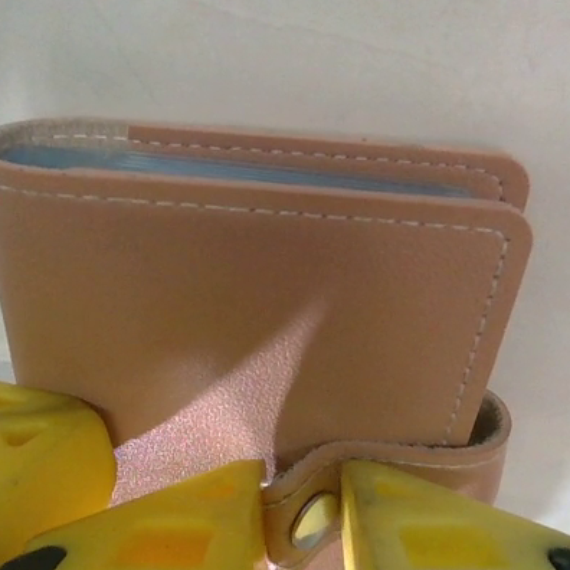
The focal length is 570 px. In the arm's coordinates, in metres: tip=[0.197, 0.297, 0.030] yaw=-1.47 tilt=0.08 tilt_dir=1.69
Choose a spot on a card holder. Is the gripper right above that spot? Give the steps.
Card holder: pixel (245, 287)
Going straight down, the gripper lands at: (307, 488)
Offset right in the image ~ -0.008 m
Offset up in the image ~ 0.038 m
Image right, in the arm's axes = (cos(yaw), sin(yaw)) = (cos(-1.47), sin(-1.47)) = (0.101, -0.995)
Image up, in the arm's axes = (-sin(yaw), cos(yaw)) = (0.995, 0.101)
Move = offset right * image right + offset up * image up = -0.008 * (0.101, -0.995) + 0.038 * (0.995, 0.101) = (0.037, 0.012) m
New position = tip + move = (0.197, 0.297) + (0.037, 0.012) = (0.234, 0.309) m
Length of the move = sqrt(0.037**2 + 0.012**2) = 0.039 m
Lined up (within 0.02 m)? 0.039 >= 0.02, so no
